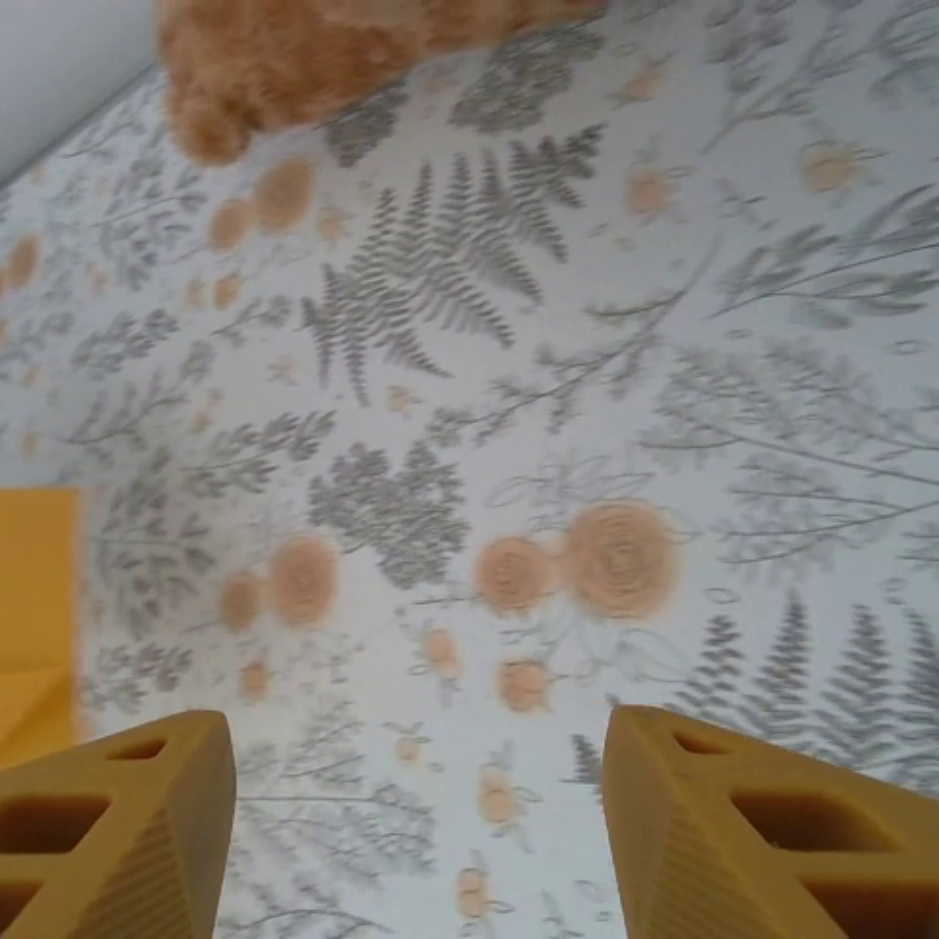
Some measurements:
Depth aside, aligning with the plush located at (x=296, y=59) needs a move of 1.9in to the left and 3.3in up.
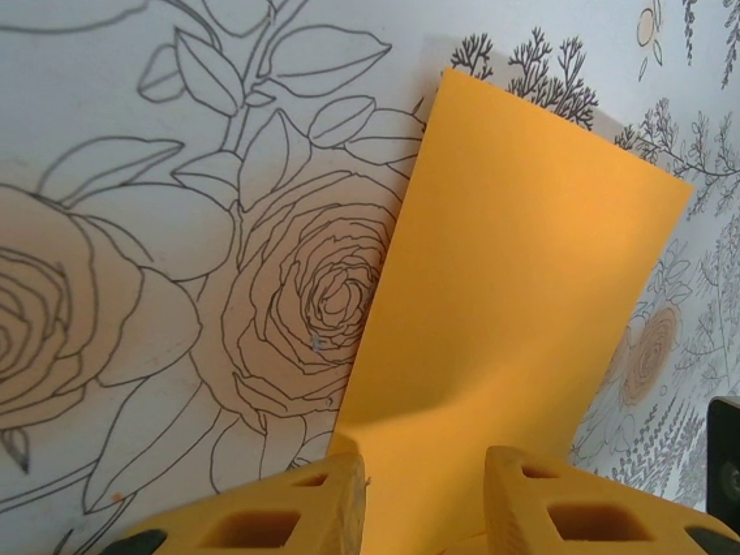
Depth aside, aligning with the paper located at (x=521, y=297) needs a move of 0.8in to the right and 0.9in up.
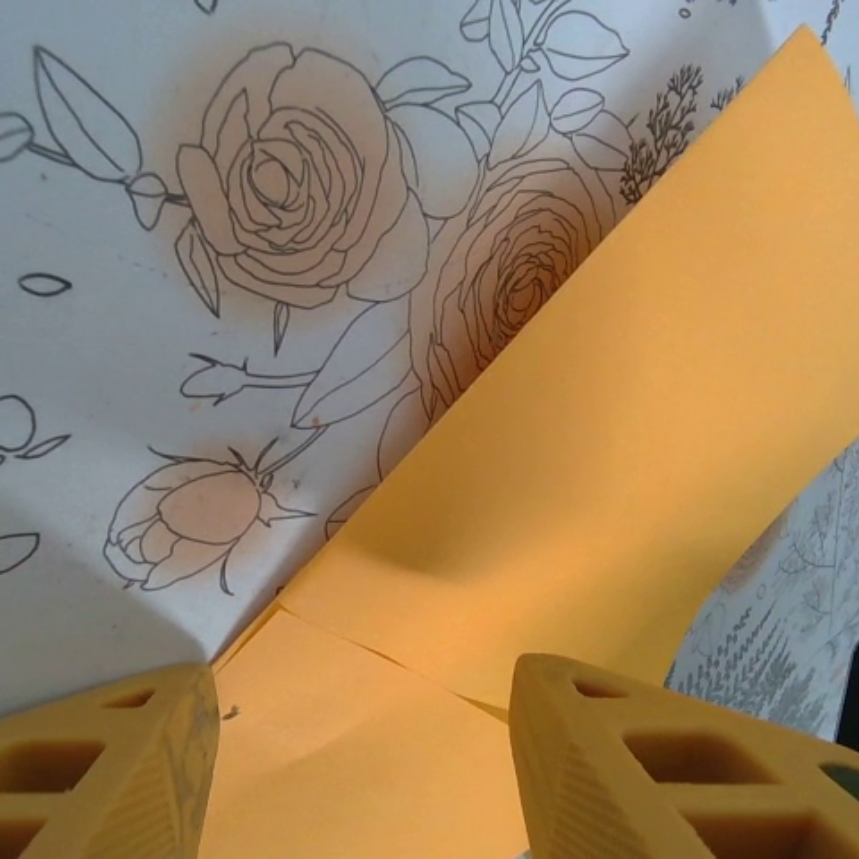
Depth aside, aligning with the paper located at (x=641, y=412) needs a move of 1.8in to the right and 0.9in up.
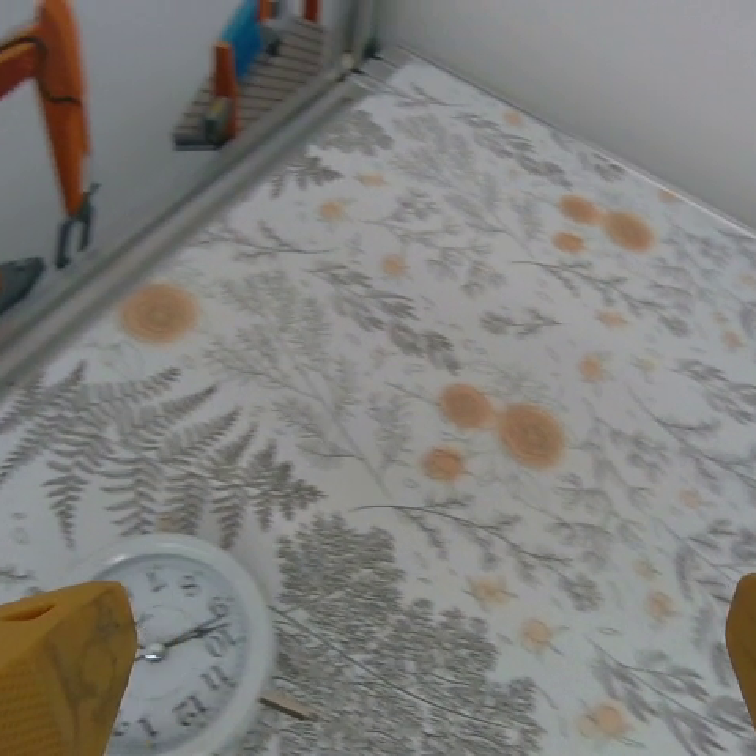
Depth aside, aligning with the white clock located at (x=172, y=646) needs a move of 3.8in to the left and 4.7in down.
